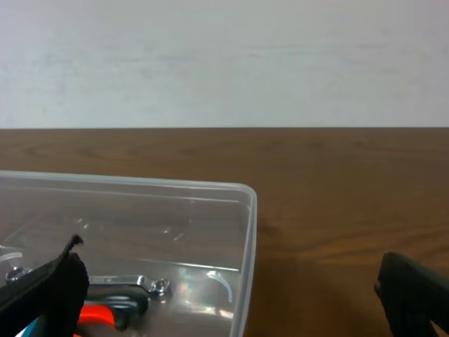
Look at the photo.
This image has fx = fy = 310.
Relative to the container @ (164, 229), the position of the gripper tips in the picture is lower.
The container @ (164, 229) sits 22.1 cm from the gripper's fingertips.
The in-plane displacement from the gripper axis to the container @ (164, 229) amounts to 6.6 cm left and 11.2 cm down.
